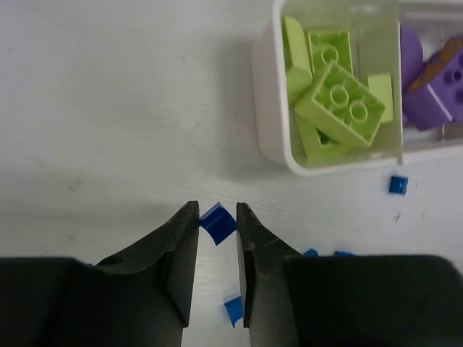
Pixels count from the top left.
**Which way in the image would the chunky purple block at (432, 99) need to slide to cover the tiny blue brick at (219, 223), left or right?**
left

**In this frame rotated by 180 degrees, is the tiny blue brick at (219, 223) to the left or right of the chunky purple block at (432, 99)?**
right

